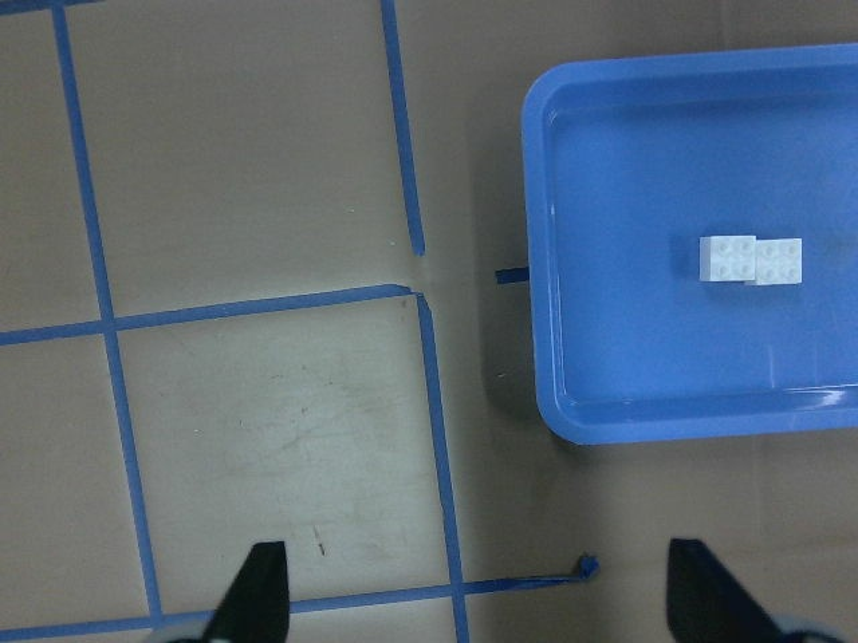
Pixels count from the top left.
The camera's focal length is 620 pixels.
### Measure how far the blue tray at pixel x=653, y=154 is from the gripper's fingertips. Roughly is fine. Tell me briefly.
15 in.

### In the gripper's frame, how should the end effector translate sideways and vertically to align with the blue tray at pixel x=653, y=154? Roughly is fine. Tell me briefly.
Go 6 in to the right and 6 in up.

